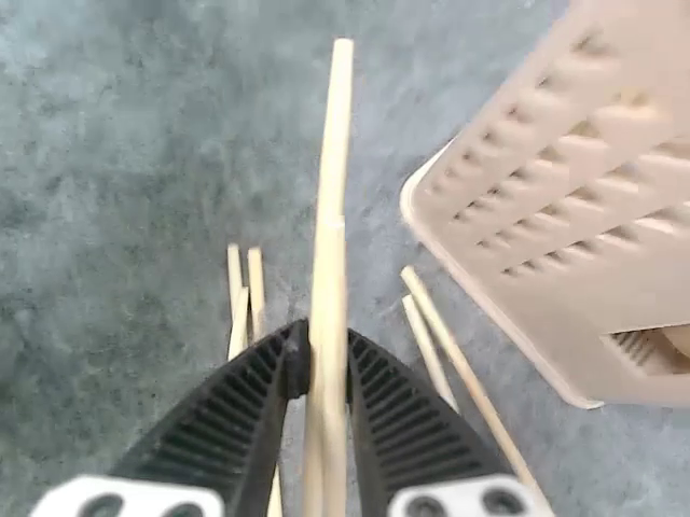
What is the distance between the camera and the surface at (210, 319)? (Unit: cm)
20.9 cm.

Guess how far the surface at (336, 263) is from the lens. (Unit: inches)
5.1 in.

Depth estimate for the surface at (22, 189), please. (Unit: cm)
20.4 cm.

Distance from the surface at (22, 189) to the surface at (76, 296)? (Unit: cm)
5.2 cm.

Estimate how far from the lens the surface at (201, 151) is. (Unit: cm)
22.6 cm.

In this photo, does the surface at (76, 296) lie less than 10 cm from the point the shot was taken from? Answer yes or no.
No.

